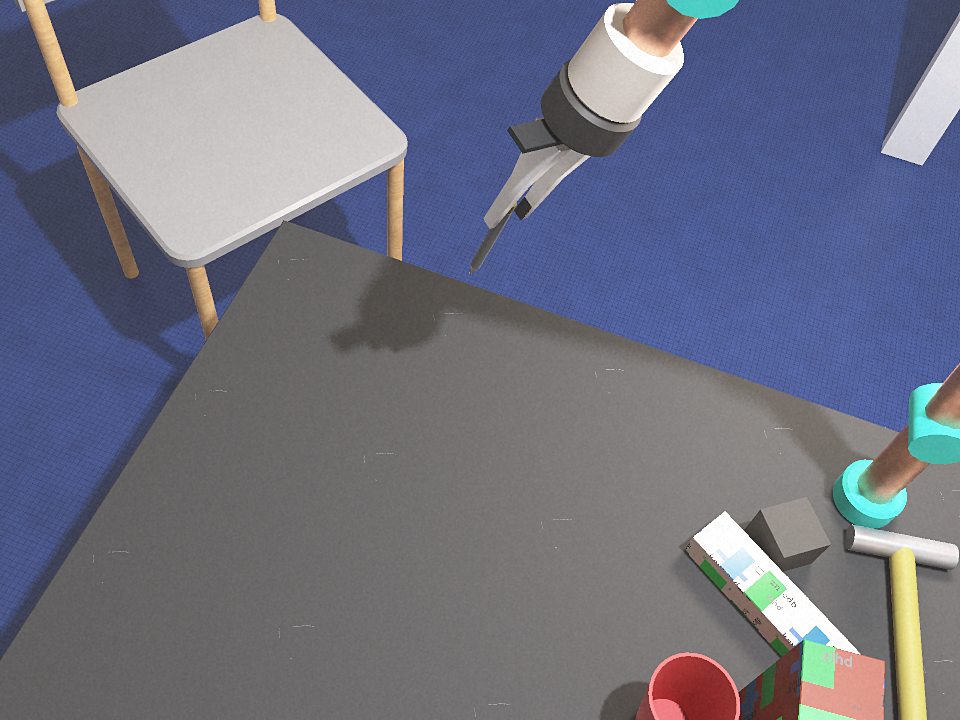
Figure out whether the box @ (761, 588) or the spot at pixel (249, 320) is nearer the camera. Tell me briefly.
The box @ (761, 588), by the look of it.

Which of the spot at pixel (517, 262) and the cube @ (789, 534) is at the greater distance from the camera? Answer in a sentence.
The spot at pixel (517, 262) sits farther back.

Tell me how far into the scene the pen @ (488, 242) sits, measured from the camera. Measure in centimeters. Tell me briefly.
86.6cm from the camera.

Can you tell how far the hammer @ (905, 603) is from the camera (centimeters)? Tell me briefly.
Around 98.2cm.

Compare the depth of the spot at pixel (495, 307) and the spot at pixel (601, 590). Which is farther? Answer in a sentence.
The spot at pixel (495, 307) is further.

